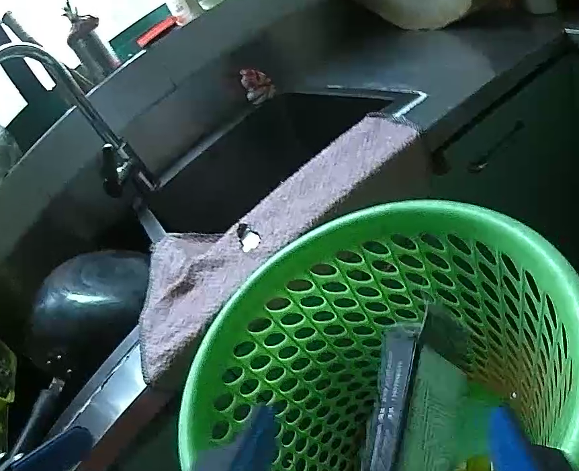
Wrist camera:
estimated depth of the spot at pixel (485, 286): 0.283 metres
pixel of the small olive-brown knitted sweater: Not in this picture
green perforated basket pixel: (395, 225)
